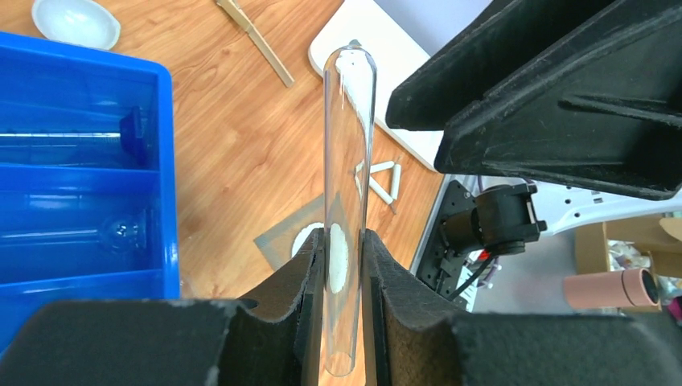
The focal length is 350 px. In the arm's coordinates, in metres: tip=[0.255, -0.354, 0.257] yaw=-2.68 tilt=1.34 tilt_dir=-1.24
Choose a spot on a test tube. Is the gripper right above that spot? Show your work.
Test tube: at (349, 67)
Going straight down, the gripper lands at: (343, 237)
Offset right in the picture ≈ -0.037 m
Offset up in the picture ≈ 0.022 m
Picture right, in the arm's axes = (cos(yaw), sin(yaw)) = (cos(-2.68), sin(-2.68)) = (-0.895, -0.445)
Picture up, in the arm's axes = (-sin(yaw), cos(yaw)) = (0.445, -0.895)
Move = offset right × picture right + offset up × picture up = -0.037 × (-0.895, -0.445) + 0.022 × (0.445, -0.895) = (0.043, -0.003) m
Target = tip + move = (0.255, -0.354) + (0.043, -0.003) = (0.298, -0.357) m
Length of the move = √(0.043² + (-0.003)²) = 0.043 m
Lined up (within 0.02 m)? 0.043 ≥ 0.02, so no
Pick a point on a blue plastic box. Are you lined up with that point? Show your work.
Blue plastic box: at (88, 233)
Going straight down, the gripper lands at: (343, 237)
Offset right in the picture ≈ -0.119 m
Offset up in the picture ≈ 0.044 m
Picture right, in the arm's axes = (cos(yaw), sin(yaw)) = (cos(-2.68), sin(-2.68)) = (-0.895, -0.445)
Picture up, in the arm's axes = (-sin(yaw), cos(yaw)) = (0.445, -0.895)
Move = offset right × picture right + offset up × picture up = -0.119 × (-0.895, -0.445) + 0.044 × (0.445, -0.895) = (0.126, 0.014) m
Target = tip + move = (0.255, -0.354) + (0.126, 0.014) = (0.381, -0.340) m
Length of the move = √(0.126² + 0.014²) = 0.127 m
Lined up (within 0.02 m)? 0.127 ≥ 0.02, so no
